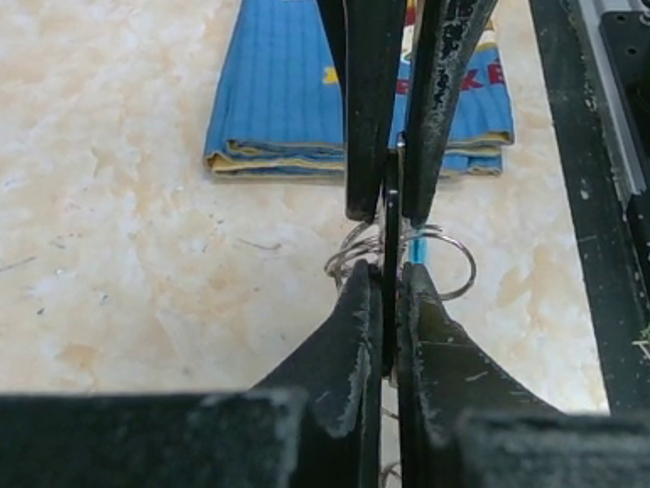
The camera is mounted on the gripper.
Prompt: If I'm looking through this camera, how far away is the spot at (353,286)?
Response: 0.130 m

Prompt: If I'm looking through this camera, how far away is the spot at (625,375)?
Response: 0.351 m

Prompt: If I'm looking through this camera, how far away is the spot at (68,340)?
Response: 0.371 m

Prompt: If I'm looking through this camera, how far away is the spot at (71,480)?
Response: 0.034 m

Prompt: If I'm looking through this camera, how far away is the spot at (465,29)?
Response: 0.106 m

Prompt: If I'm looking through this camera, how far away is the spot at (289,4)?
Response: 0.498 m

